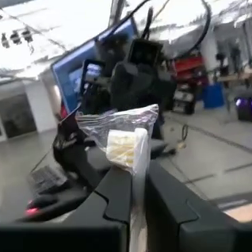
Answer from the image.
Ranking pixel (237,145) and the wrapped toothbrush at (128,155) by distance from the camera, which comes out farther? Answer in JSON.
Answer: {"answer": "pixel (237,145)"}
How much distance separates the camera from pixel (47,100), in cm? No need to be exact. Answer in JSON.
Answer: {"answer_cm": 571}
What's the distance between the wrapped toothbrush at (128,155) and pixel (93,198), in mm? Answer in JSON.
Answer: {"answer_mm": 28}
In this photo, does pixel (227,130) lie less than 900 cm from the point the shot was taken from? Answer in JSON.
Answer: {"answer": true}
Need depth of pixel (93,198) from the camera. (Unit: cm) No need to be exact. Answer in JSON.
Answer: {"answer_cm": 7}
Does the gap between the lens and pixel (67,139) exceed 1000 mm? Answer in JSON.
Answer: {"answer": false}
